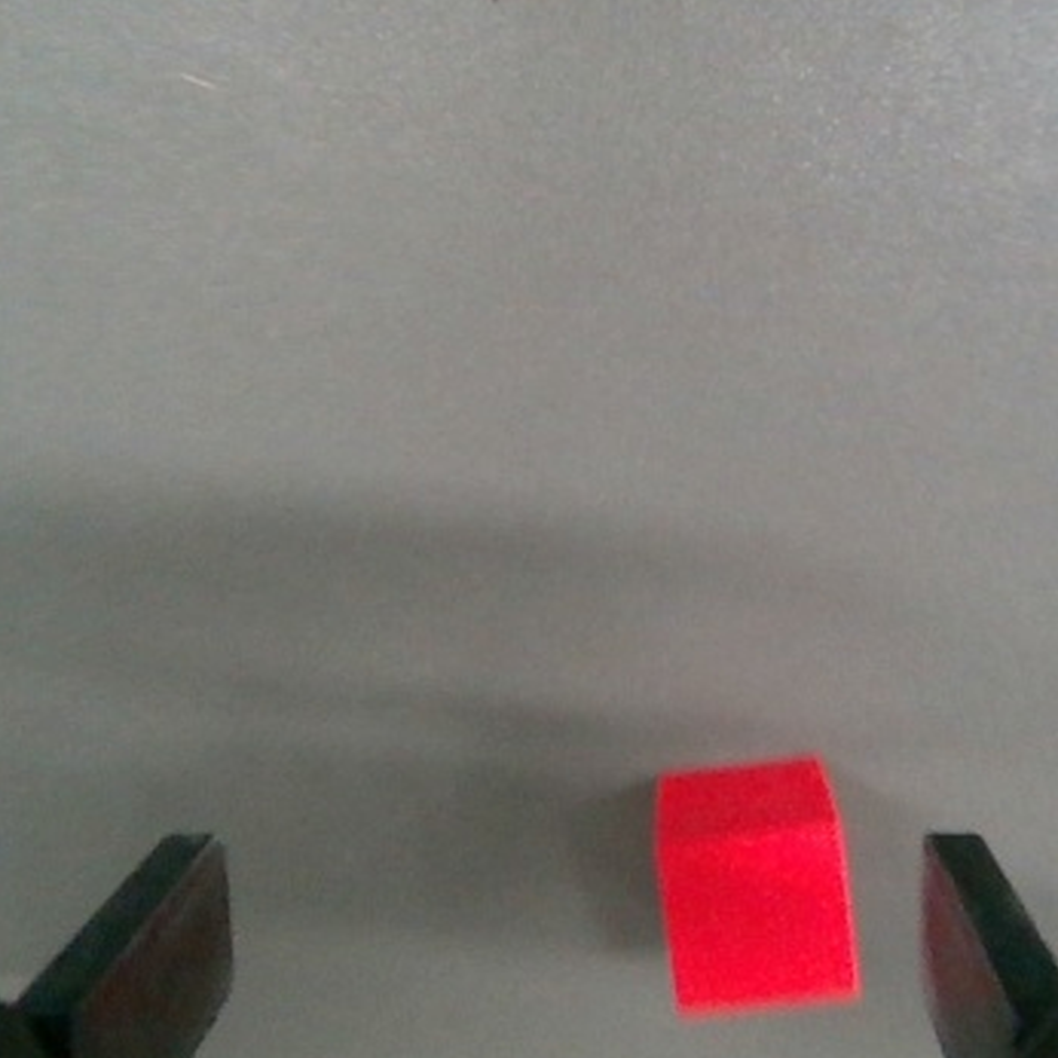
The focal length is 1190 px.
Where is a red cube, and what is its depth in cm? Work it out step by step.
Pixel: (759, 885)
Edge pixels: (741, 766), (769, 1006)
Size in the image = √((769 − 741)² + (1006 − 766)²) = 242 px
Actual size ≈ 4.7 cm
Distance from the camera = focal length × actual size ÷ size in the image = 1190 × 4.7 ÷ 242 = 23.1 cm
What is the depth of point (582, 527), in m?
0.250
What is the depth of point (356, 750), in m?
0.257
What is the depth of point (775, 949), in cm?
22.7
